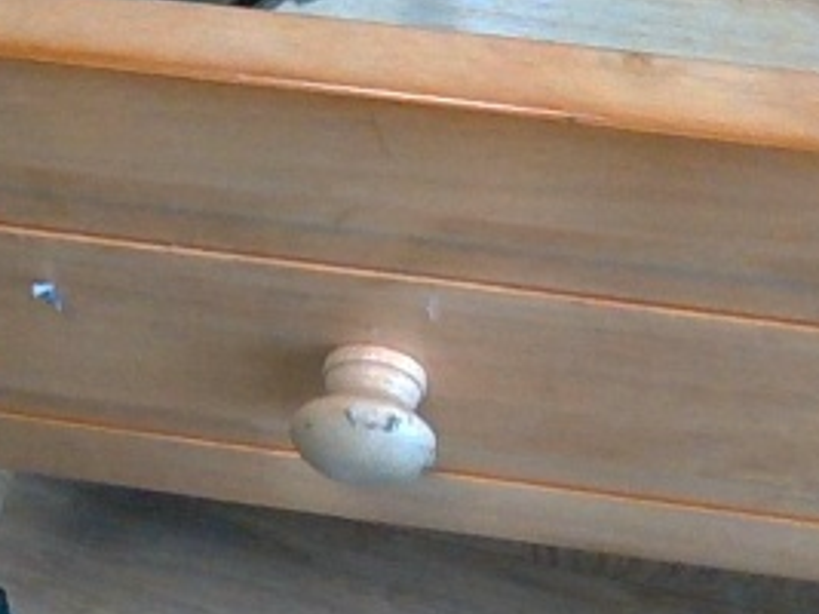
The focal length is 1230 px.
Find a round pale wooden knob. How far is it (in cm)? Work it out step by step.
Position in the image: (360, 437)
Edges: (363, 345), (363, 483)
Span in pixels = 483 - 345 = 138 px
Real span ~ 2.4 cm
Distance = focal length * real span / span in pixels = 1230 * 2.4 / 138 = 21.4 cm
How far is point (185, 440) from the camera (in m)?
0.258
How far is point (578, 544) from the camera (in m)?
0.275
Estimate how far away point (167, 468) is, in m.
0.272
